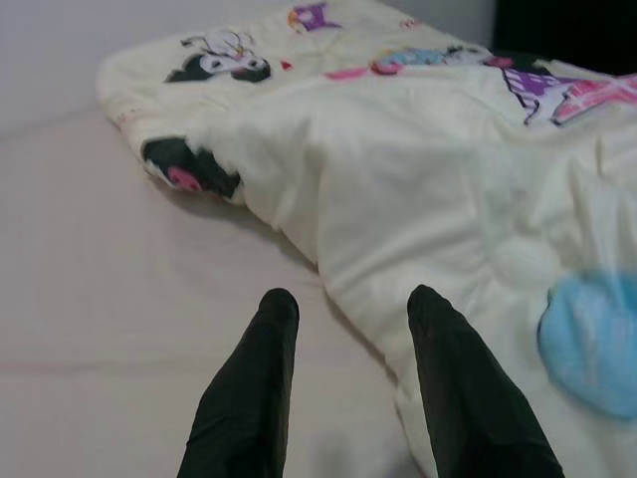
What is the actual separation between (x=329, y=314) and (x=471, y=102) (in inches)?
8.43

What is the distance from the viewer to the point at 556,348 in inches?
9.17

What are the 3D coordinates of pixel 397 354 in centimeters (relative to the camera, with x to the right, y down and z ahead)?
(5.5, 8.2, 28.9)

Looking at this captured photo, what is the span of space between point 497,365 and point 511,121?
0.304 metres

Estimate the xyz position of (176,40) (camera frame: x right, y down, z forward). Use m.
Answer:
(-0.281, -0.388, 0.777)

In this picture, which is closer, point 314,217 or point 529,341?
point 529,341

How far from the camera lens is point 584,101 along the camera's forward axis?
1.097 ft

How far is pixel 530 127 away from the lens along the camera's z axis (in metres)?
0.320

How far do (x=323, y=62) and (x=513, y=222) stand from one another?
1.715ft

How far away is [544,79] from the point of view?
37.3cm

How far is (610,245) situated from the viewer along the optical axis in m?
0.241

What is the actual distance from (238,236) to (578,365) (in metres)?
0.320

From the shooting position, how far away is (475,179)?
27.4 centimetres

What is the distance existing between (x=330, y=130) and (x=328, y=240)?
0.288ft

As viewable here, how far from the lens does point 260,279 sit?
0.379m

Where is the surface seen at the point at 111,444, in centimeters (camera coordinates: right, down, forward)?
(-14.8, 14.5, 28.3)

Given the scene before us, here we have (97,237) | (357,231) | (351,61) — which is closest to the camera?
(357,231)

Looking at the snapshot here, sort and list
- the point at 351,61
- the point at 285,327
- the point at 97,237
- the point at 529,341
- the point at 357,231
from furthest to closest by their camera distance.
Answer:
the point at 351,61
the point at 97,237
the point at 357,231
the point at 529,341
the point at 285,327

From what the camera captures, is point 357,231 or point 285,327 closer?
point 285,327

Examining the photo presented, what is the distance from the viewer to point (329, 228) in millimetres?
333

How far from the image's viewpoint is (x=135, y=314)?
37.2cm

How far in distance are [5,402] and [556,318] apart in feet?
1.351

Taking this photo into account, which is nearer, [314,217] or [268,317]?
[268,317]
